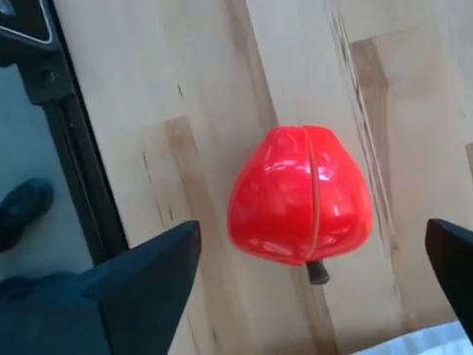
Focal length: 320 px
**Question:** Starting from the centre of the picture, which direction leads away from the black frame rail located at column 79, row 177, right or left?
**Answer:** Right.

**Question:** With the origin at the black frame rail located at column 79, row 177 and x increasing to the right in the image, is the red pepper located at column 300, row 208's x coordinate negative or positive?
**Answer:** Positive.

